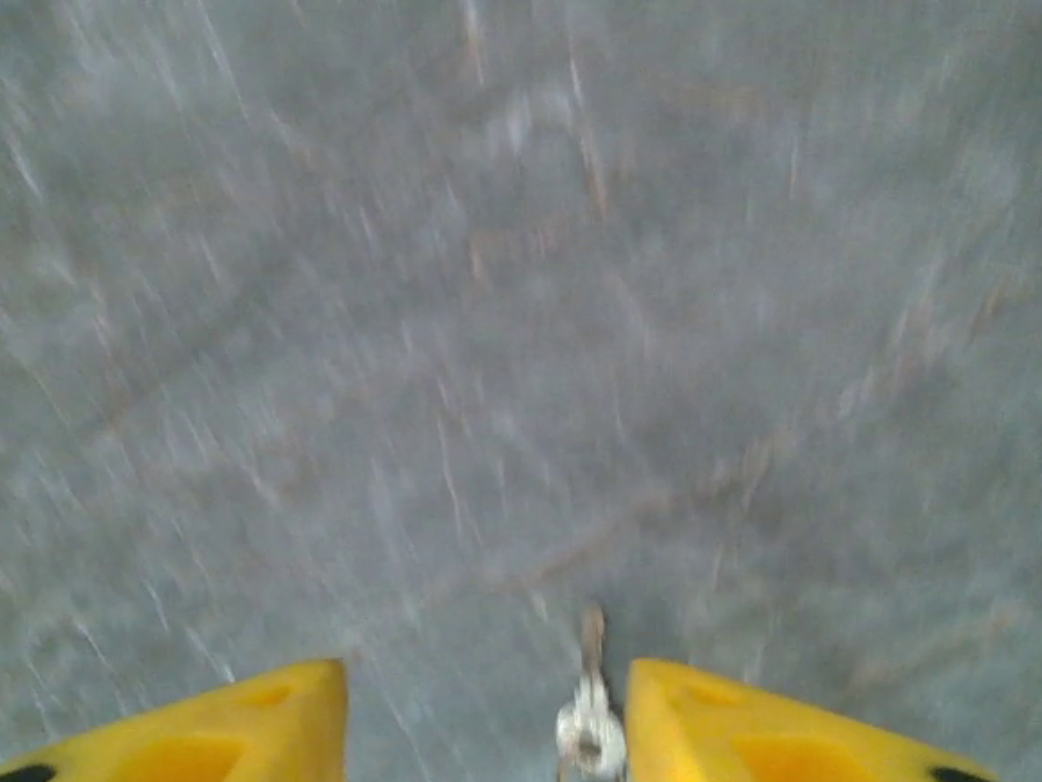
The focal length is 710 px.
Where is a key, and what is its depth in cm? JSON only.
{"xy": [591, 732], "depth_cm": 14.9}
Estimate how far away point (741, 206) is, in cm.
14.6
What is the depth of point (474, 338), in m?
0.161
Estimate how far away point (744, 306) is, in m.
0.145
